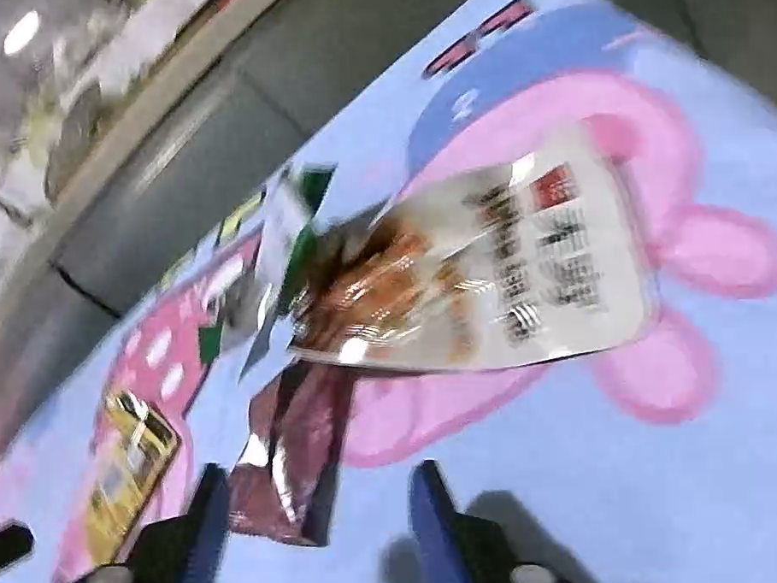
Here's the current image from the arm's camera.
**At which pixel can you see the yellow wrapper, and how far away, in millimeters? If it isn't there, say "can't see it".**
x=128, y=467, 301 millimeters

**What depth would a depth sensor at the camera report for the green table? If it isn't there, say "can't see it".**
can't see it

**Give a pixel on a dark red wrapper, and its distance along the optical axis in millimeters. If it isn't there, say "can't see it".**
x=295, y=460, 182 millimeters

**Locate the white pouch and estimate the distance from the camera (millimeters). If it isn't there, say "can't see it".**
x=516, y=270, 154 millimeters

